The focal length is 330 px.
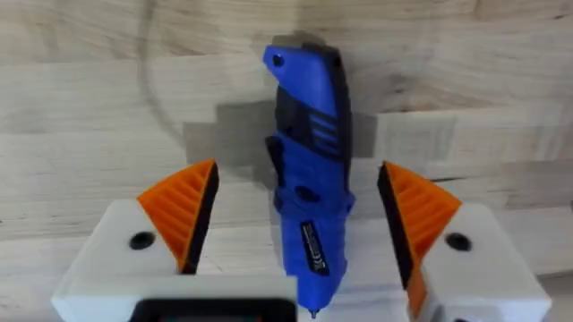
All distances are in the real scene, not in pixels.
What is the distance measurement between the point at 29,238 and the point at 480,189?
1.198ft

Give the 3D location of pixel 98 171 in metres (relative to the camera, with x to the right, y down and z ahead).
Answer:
(-0.140, 0.011, 0.239)

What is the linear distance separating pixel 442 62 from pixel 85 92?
23.5 centimetres

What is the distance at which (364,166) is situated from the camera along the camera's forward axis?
0.815 ft

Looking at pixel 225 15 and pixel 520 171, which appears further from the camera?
pixel 520 171

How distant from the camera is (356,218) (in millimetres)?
270

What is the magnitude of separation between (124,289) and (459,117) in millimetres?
228

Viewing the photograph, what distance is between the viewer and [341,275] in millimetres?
247

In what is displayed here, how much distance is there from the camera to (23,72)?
0.21 meters

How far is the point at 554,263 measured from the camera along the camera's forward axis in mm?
304

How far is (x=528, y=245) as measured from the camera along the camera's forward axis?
0.959ft

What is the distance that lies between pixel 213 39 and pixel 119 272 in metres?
0.14

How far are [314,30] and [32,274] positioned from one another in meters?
0.31

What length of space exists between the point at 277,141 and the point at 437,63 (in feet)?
0.39

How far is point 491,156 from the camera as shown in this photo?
0.820ft

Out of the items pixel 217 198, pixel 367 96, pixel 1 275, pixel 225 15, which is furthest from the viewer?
pixel 1 275

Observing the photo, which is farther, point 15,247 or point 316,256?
point 15,247

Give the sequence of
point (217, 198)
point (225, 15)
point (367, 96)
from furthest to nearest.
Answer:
point (217, 198), point (367, 96), point (225, 15)

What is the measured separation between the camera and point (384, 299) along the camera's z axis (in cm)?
31.5

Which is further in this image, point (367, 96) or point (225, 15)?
point (367, 96)

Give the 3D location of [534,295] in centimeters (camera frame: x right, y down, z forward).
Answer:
(8.0, 4.6, 10.8)

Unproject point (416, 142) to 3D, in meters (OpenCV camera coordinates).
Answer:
(0.093, -0.010, 0.242)

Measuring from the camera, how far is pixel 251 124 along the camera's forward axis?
0.750ft
